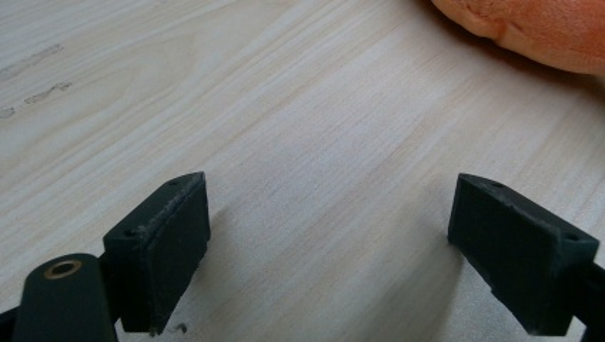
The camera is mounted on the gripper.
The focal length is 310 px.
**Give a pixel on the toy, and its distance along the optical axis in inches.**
x=535, y=27, 4.8 in

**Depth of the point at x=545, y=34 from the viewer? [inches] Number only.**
4.8

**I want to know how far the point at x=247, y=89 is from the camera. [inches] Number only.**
5.4

